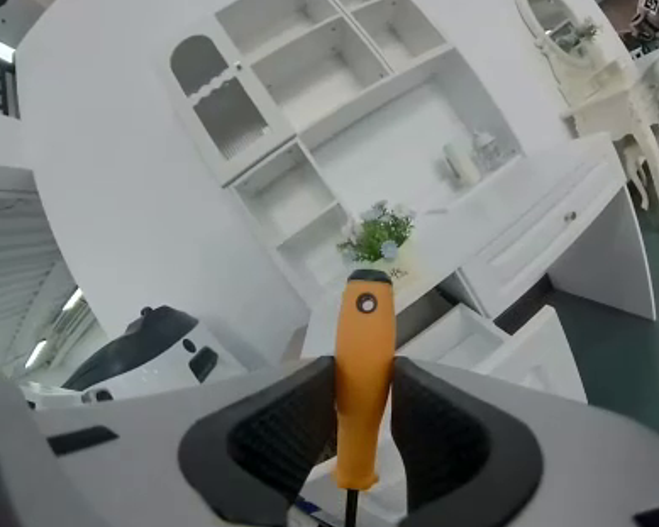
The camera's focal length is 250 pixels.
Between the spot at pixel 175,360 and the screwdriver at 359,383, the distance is 0.792 m.
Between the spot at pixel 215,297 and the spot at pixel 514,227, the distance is 1.134 m.
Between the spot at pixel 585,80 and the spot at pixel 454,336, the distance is 1.721 m.
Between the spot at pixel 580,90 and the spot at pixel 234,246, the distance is 2.035 m.
